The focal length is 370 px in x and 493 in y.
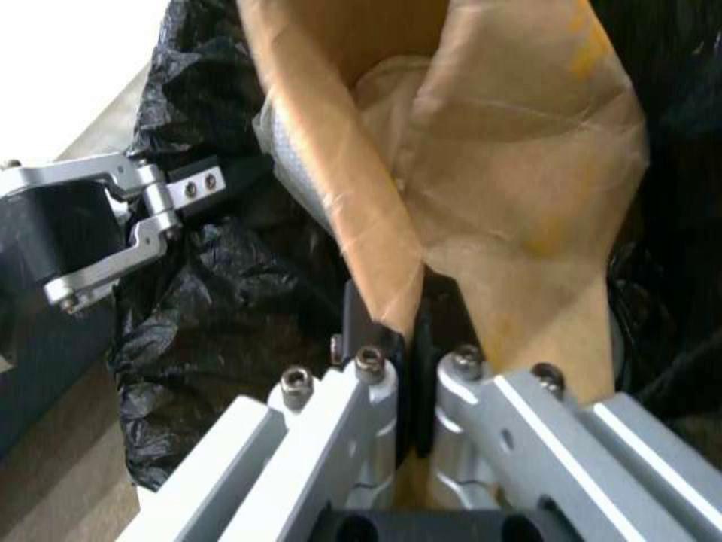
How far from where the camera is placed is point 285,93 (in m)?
0.109

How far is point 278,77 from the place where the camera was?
0.109m

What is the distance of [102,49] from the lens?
411 millimetres

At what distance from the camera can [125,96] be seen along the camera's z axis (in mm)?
434

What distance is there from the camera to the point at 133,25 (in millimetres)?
412

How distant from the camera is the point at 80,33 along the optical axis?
1.317 feet

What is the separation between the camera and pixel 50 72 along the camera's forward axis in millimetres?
405

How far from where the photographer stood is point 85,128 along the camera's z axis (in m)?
0.428

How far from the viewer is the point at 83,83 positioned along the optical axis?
41.4cm

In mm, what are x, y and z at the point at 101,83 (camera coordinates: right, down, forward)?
(-301, -164, 419)
